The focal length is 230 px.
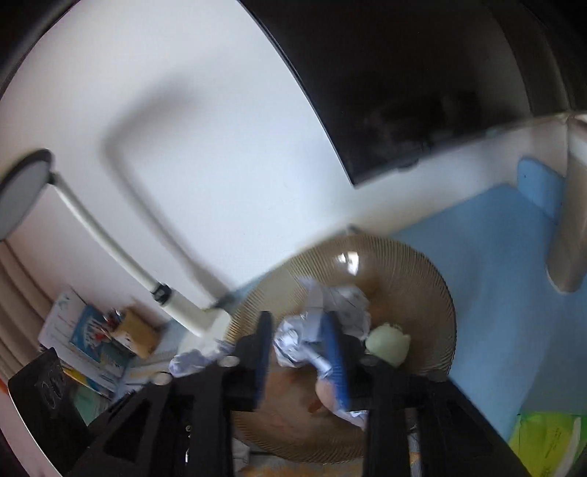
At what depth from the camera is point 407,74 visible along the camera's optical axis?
12.2 centimetres

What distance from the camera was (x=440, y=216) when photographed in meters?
0.33

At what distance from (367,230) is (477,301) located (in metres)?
0.20

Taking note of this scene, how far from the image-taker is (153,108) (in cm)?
21.2

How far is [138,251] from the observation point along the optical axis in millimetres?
377

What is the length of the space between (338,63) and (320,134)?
12.2 centimetres

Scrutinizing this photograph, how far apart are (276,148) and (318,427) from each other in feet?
1.05

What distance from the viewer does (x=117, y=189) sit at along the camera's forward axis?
0.945ft

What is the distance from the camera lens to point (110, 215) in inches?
12.60

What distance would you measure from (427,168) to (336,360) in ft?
0.99

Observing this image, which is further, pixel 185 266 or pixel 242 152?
pixel 185 266

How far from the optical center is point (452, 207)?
320 mm

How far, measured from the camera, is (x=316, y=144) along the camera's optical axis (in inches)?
10.00

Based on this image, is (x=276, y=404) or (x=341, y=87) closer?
(x=341, y=87)

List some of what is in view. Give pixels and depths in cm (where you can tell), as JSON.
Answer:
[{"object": "pale green soft toy", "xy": [389, 343], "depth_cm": 18.4}, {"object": "brown ribbed glass bowl", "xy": [422, 264]}]

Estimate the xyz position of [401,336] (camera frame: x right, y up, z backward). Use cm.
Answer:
(10.3, -7.9, -18.6)

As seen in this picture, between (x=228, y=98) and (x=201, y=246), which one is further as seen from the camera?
(x=201, y=246)

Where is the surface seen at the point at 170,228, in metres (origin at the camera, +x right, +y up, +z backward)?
(-0.208, 0.042, -0.344)
